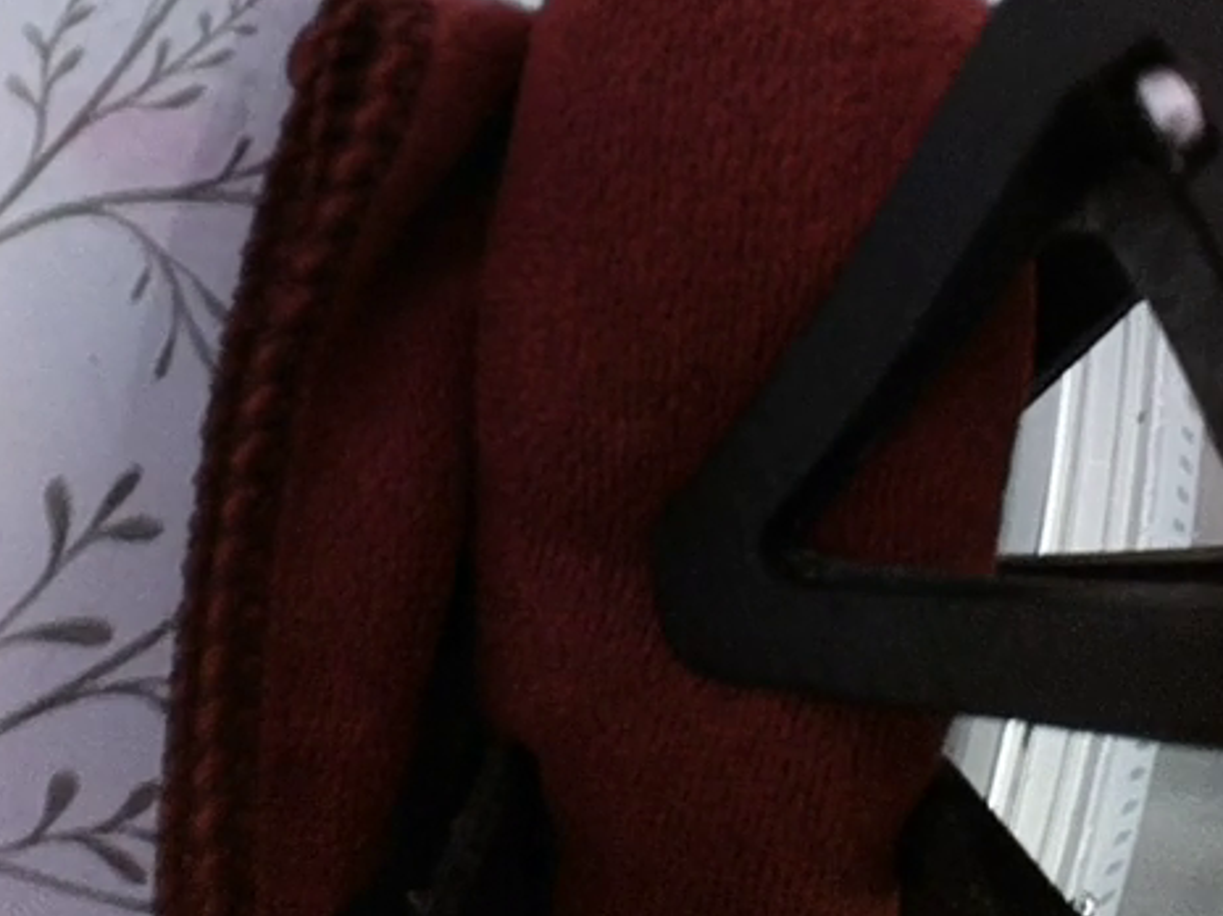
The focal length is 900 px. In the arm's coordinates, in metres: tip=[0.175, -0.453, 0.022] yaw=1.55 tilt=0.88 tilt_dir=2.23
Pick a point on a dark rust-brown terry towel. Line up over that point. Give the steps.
Dark rust-brown terry towel: at (553, 230)
Spot straight below the gripper: (702, 782)
Error right in the image ≈ -0.021 m
Error up in the image ≈ 0.061 m
Image right, in the arm's axes = (cos(yaw), sin(yaw)) = (cos(1.55), sin(1.55)) = (0.021, 1.000)
Image up, in the arm's axes = (-sin(yaw), cos(yaw)) = (-1.000, 0.021)
Move = error right × image right + error up × image up = -0.021 × (0.021, 1.000) + 0.061 × (-1.000, 0.021) = (-0.061, -0.020) m
Target = tip + move = (0.175, -0.453) + (-0.061, -0.020) = (0.114, -0.473) m
Distance to move = √((-0.061)² + (-0.020)²) = 0.064 m
Lined up already (within 0.02 m)? 0.064 ≥ 0.02, so no
